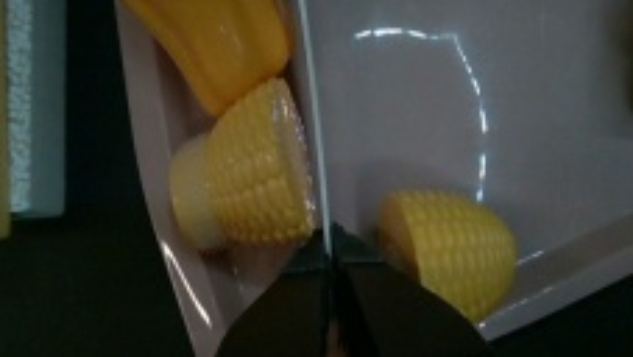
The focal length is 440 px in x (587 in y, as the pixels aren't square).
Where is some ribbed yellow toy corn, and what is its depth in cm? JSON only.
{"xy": [249, 182], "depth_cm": 12.1}
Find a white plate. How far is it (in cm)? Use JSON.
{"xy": [478, 15], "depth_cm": 15.3}
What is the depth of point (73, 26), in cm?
16.2
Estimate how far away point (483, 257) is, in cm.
12.4
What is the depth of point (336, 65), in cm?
15.4
